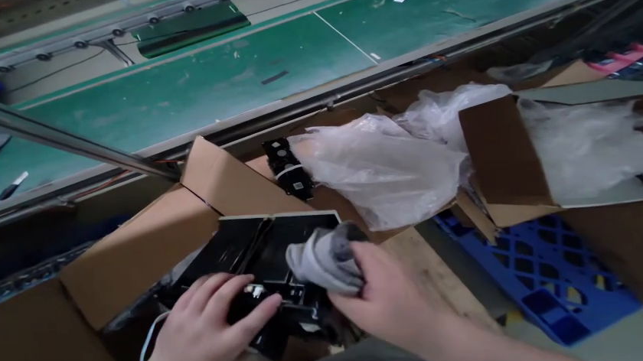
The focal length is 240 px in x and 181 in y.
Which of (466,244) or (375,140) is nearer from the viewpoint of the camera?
(375,140)

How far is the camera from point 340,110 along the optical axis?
86.3 centimetres

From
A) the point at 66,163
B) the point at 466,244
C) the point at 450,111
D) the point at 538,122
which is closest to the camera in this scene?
the point at 66,163

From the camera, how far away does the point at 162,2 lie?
2.556 ft

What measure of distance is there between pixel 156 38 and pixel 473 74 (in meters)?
1.608

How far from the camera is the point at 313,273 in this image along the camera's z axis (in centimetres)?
23.6

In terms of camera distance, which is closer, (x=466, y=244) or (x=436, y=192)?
(x=436, y=192)

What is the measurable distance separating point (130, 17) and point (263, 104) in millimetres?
862

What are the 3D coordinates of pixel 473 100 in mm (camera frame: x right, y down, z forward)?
(526, -376, 888)

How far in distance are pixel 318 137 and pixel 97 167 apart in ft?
2.054

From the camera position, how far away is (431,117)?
38.11 inches

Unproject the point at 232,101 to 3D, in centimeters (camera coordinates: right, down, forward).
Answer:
(-25.8, -30.4, 64.5)

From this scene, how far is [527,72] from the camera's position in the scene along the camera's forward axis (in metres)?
1.153

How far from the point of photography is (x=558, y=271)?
1.294 metres

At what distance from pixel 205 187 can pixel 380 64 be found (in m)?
0.717

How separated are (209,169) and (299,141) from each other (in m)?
0.283

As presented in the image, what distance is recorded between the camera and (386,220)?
0.717 meters

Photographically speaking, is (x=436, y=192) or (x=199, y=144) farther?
(x=436, y=192)

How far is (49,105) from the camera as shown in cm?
63.1

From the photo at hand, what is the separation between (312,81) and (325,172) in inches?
14.02

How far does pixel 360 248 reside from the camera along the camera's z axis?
25.4 centimetres

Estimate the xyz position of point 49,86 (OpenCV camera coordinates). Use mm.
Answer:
(-1261, -565, 887)

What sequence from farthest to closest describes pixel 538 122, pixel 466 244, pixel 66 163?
pixel 466 244
pixel 538 122
pixel 66 163
